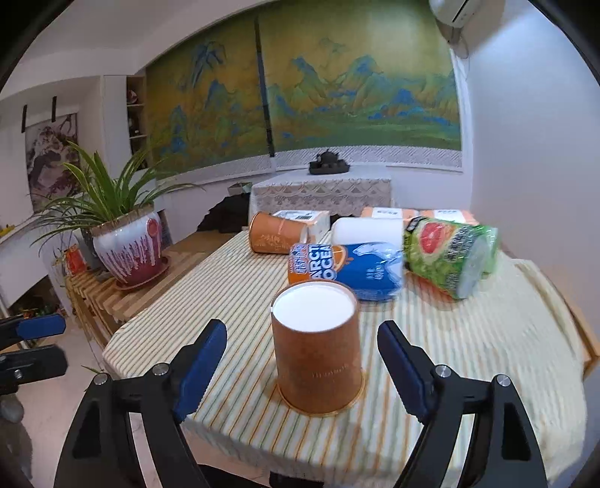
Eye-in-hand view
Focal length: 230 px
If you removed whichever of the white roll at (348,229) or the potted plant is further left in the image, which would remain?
The white roll
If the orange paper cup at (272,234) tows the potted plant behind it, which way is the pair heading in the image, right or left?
Right
